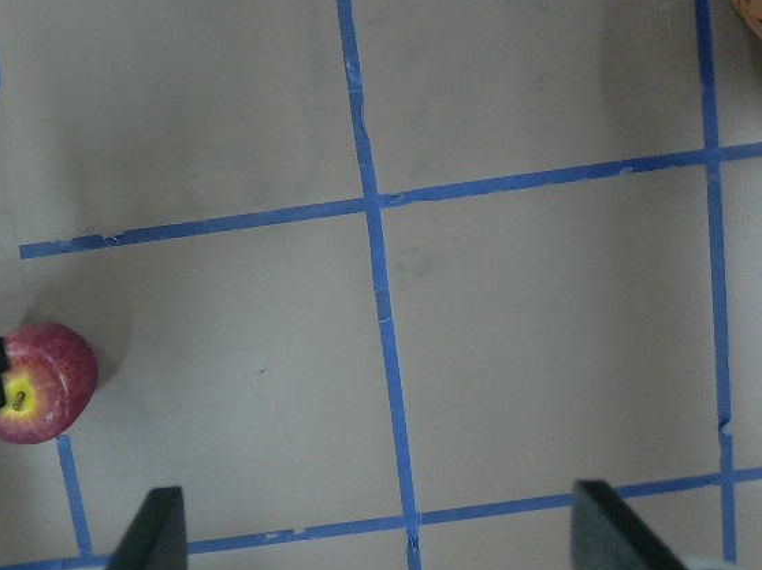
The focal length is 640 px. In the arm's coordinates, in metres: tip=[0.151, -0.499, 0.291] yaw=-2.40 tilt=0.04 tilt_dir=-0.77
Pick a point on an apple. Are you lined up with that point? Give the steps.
Apple: at (52, 377)
Spot straight below the gripper: (346, 321)
Offset right in the image ≈ -0.184 m
Offset up in the image ≈ -0.022 m
Image right, in the arm's axes = (cos(yaw), sin(yaw)) = (cos(-2.40), sin(-2.40)) = (-0.737, -0.675)
Image up, in the arm's axes = (-sin(yaw), cos(yaw)) = (0.675, -0.737)
Move = offset right * image right + offset up * image up = -0.184 * (-0.737, -0.675) + (-0.022) * (0.675, -0.737) = (0.121, 0.140) m
Goal = tip + move = (0.151, -0.499) + (0.121, 0.140) = (0.272, -0.359) m
Distance to move = sqrt(0.121^2 + 0.140^2) = 0.185 m
Lined up (within 0.02 m)? 0.185 >= 0.02, so no
